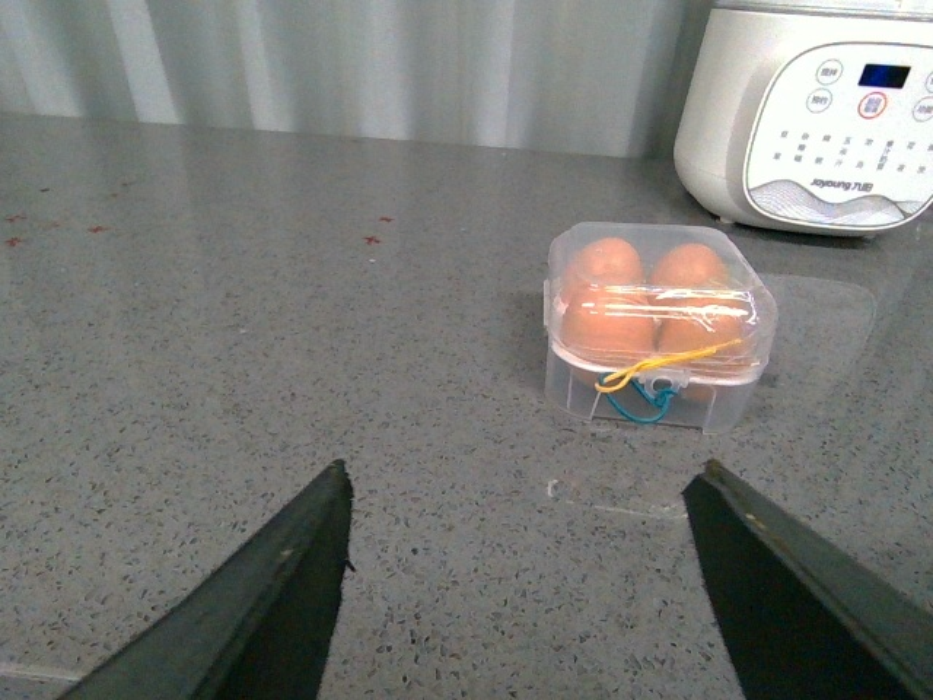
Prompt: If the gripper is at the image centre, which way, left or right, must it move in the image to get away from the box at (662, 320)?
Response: left

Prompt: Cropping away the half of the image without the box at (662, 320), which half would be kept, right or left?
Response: right

